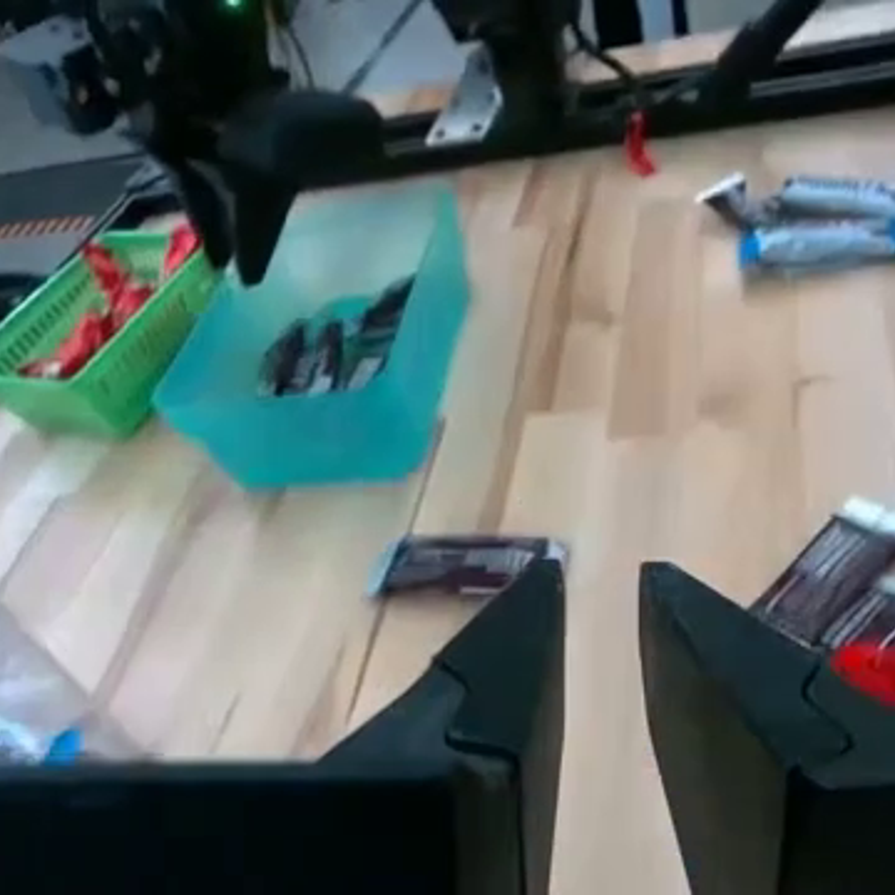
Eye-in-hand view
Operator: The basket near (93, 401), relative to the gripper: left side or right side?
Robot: From what I can see, left.
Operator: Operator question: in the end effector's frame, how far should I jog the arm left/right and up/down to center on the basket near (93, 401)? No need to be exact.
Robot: It's 10 in to the left and 3 in down.
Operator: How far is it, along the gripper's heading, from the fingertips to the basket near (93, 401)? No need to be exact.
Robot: It's 13 in.
